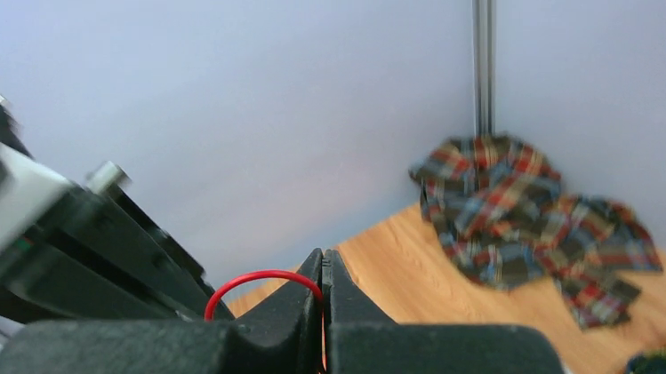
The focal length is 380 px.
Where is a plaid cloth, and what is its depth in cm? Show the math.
Location: (521, 233)
Endpoints: (422, 163), (635, 297)
Size in the image = sqrt((635 - 422)^2 + (297 - 163)^2) = 252 px
True size: about 44.5 cm
Distance = focal length * true size / size in the image = 380 * 44.5 / 252 = 67.1 cm
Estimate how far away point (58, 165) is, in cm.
56.4
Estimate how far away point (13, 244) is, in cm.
15.9
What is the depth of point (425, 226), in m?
0.795
